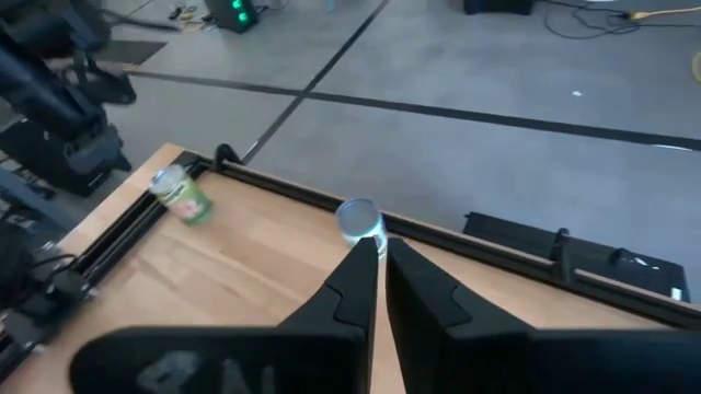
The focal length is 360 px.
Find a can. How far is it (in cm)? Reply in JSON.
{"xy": [179, 193], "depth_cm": 63.2}
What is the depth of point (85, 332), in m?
0.586
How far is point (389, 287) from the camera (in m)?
0.091
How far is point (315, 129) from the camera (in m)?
2.179
